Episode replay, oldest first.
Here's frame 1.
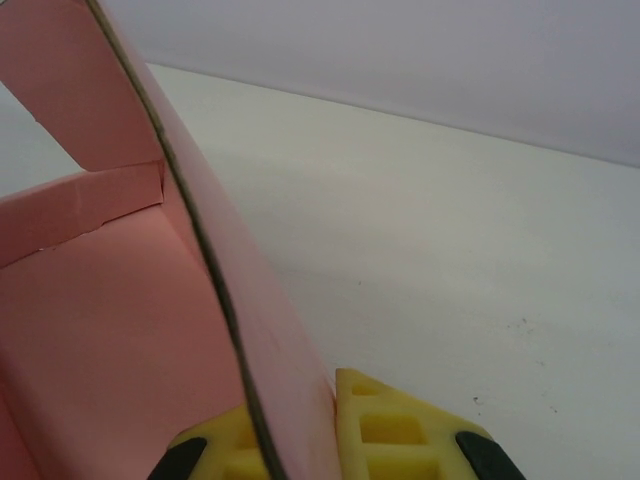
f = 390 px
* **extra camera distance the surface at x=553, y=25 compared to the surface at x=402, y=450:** 0.314 meters
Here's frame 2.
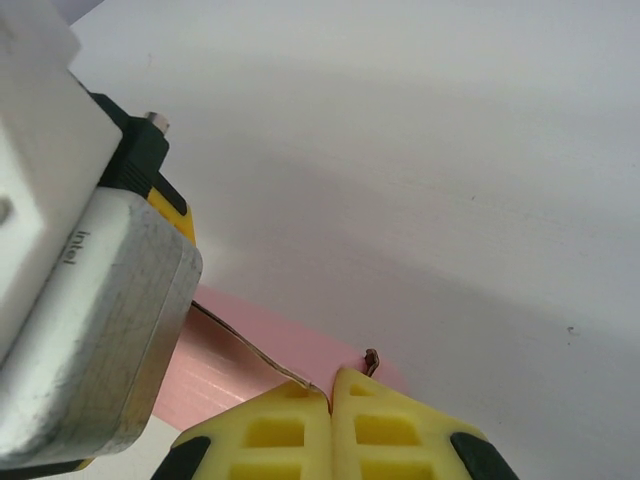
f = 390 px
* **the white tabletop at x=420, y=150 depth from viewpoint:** 0.283 meters
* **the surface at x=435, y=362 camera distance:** 0.202 meters
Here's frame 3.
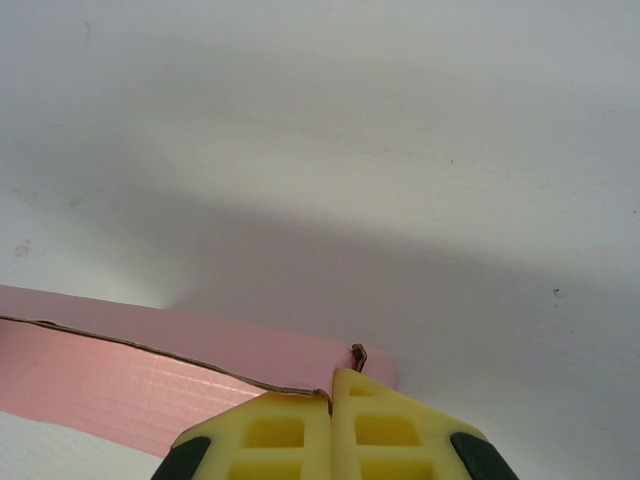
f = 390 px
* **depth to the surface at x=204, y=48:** 0.347 meters
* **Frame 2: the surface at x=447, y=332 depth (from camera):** 0.209 meters
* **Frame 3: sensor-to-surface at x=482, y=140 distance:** 0.241 meters
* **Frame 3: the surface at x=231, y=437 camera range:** 0.065 meters
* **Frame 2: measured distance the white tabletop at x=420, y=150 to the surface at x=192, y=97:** 0.242 meters
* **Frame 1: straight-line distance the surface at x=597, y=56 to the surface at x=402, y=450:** 0.466 meters
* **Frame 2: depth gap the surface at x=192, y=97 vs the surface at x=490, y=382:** 0.200 meters
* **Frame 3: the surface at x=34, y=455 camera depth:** 0.229 meters
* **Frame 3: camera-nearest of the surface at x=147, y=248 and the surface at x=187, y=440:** the surface at x=187, y=440
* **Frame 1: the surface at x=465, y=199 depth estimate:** 0.342 meters
